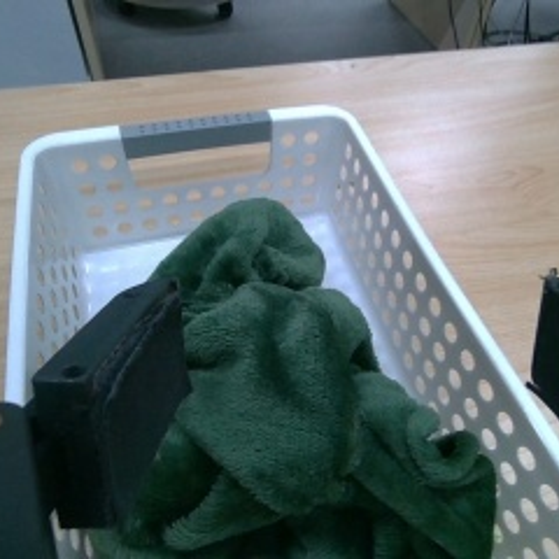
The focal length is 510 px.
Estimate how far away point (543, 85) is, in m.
0.476
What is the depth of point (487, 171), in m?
0.384
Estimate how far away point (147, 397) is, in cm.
8.1
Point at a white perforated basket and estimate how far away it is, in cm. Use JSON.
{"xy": [103, 224], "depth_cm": 28.8}
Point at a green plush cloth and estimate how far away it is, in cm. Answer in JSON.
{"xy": [306, 469], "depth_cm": 15.3}
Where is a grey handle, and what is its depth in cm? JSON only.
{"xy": [157, 138], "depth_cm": 26.3}
